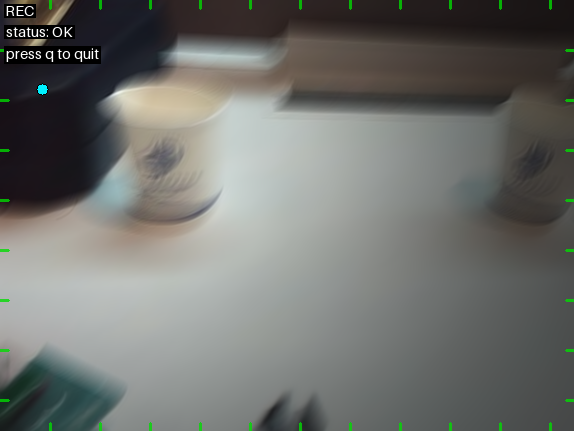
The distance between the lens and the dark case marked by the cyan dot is 369 mm.
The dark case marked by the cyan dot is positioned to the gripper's left.
